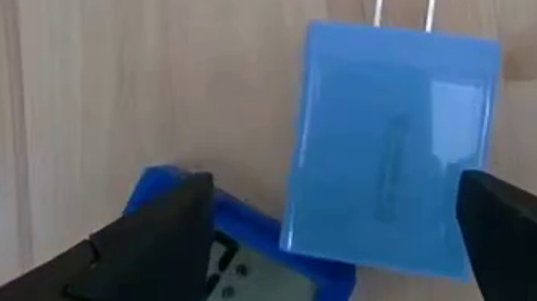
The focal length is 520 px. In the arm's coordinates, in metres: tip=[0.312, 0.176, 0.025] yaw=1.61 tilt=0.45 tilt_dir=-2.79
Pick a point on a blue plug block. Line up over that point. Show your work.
Blue plug block: pixel (393, 147)
Going straight down, the gripper lands at: (347, 190)
Offset right in the image ~ 0.010 m
Offset up in the image ~ 0.010 m
Image right, in the arm's axes = (cos(yaw), sin(yaw)) = (cos(1.61), sin(1.61)) = (-0.039, 0.999)
Image up, in the arm's axes = (-sin(yaw), cos(yaw)) = (-0.999, -0.039)
Move = offset right * image right + offset up * image up = 0.010 * (-0.039, 0.999) + 0.010 * (-0.999, -0.039) = (-0.010, 0.010) m
Target = tip + move = (0.312, 0.176) + (-0.010, 0.010) = (0.302, 0.186) m
Length of the move = sqrt((-0.010)**2 + 0.010**2) = 0.014 m
Lined up before the move (within 0.02 m)? 0.014 < 0.02, so yes
